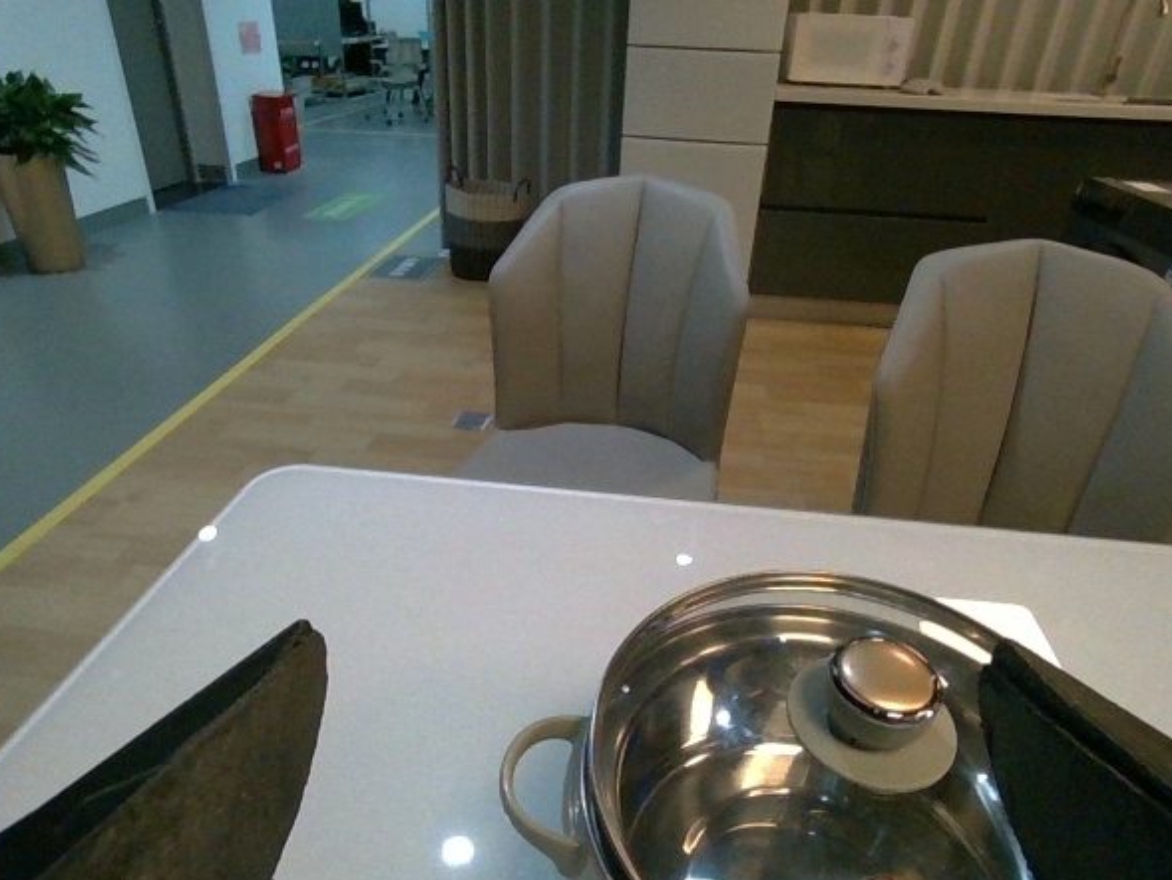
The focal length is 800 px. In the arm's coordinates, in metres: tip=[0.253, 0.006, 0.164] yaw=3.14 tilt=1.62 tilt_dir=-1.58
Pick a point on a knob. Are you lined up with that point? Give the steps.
Knob: at (882, 683)
Going straight down, the gripper lands: below the image
Gap right in the image: about 0.122 m
Gap up in the image: about 0.170 m
Image right, in the arm's axes = (cos(yaw), sin(yaw)) = (cos(3.14), sin(3.14)) = (-1.000, 0.002)
Image up, in the arm's axes = (-sin(yaw), cos(yaw)) = (-0.002, -1.000)
Move = gap right * image right + gap up * image up = 0.122 * (-1.000, 0.002) + 0.170 * (-0.002, -1.000) = (-0.122, -0.170) m
Goal = tip + move = (0.253, 0.006) + (-0.122, -0.170) = (0.131, -0.164) m
Length of the move = sqrt((-0.122)^2 + (-0.170)^2) = 0.209 m
Lined up (within 0.02 m)? 0.209 >= 0.02, so no
